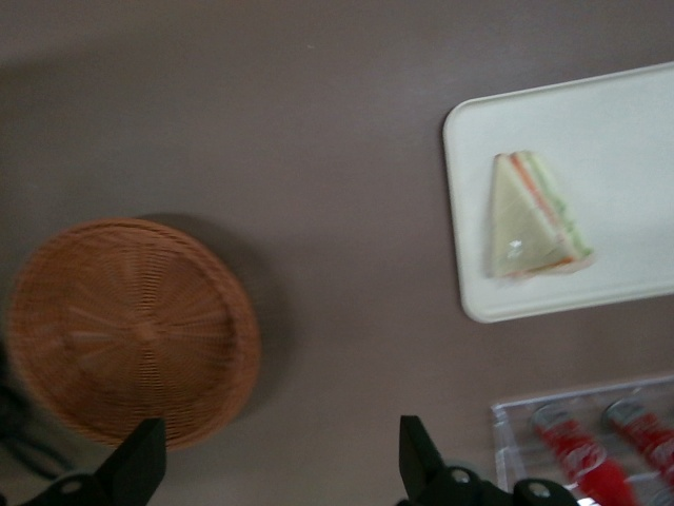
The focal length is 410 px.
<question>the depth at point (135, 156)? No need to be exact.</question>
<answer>It's roughly 49 cm from the lens.</answer>
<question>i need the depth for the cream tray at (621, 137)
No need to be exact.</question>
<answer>About 47 cm.</answer>
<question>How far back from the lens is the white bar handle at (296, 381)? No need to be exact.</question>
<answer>I don't see any white bar handle in this image.</answer>
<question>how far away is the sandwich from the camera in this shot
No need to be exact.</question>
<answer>Maybe 49 cm.</answer>
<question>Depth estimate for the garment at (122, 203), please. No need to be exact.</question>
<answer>I can't tell, because I don't see any garment.</answer>
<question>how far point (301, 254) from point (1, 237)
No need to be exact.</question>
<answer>It comes to 38 cm.</answer>
